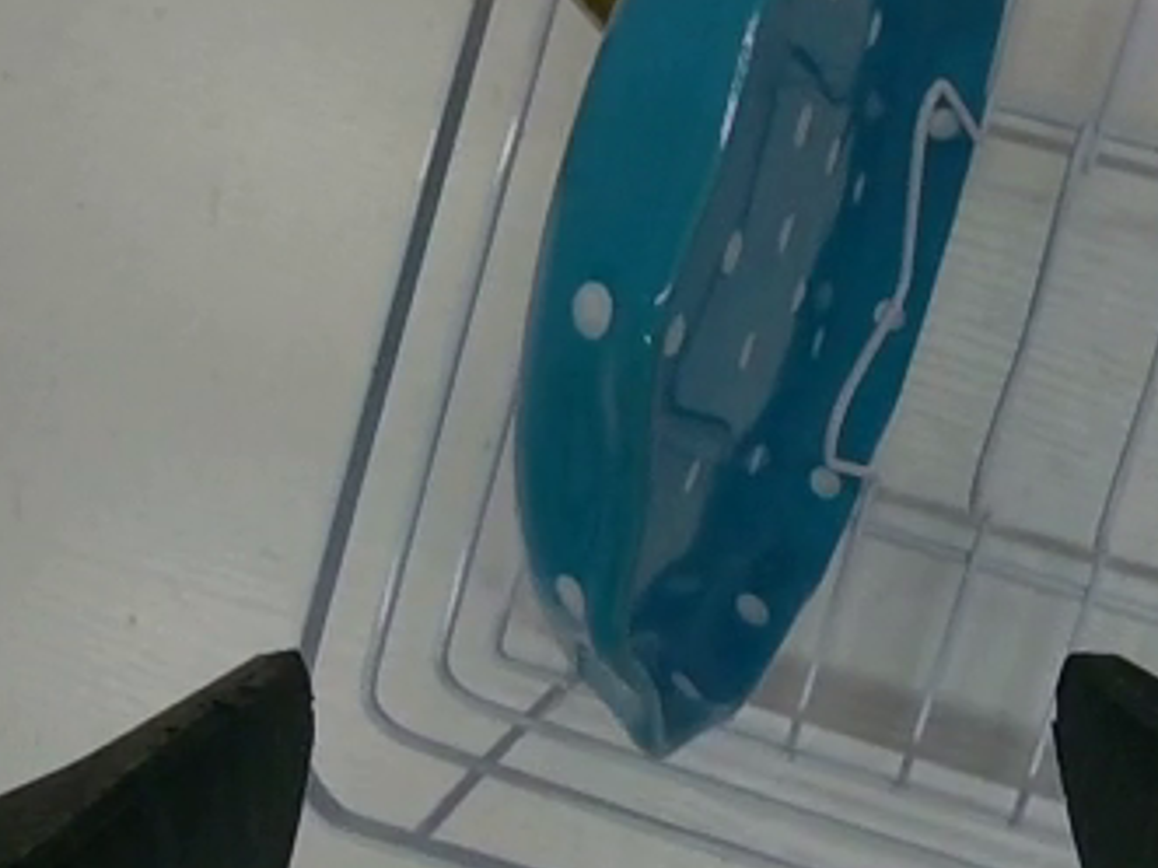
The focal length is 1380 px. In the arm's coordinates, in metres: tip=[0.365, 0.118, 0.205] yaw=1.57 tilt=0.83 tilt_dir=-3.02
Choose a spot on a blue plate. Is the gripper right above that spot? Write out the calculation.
Blue plate: pixel (652, 509)
Where the gripper would land: (784, 568)
Offset right in the picture: about -0.011 m
Offset up in the picture: about 0.017 m
Picture right, in the arm's axes = (cos(yaw), sin(yaw)) = (cos(1.57), sin(1.57)) = (0.001, 1.000)
Picture up, in the arm's axes = (-sin(yaw), cos(yaw)) = (-1.000, 0.001)
Move = offset right * picture right + offset up * picture up = -0.011 * (0.001, 1.000) + 0.017 * (-1.000, 0.001) = (-0.017, -0.011) m
New position = tip + move = (0.365, 0.118) + (-0.017, -0.011) = (0.348, 0.107) m
Length of the move = sqrt((-0.017)^2 + (-0.011)^2) = 0.02025 m
Lined up (within 0.02 m)? 0.02025 >= 0.02, so no
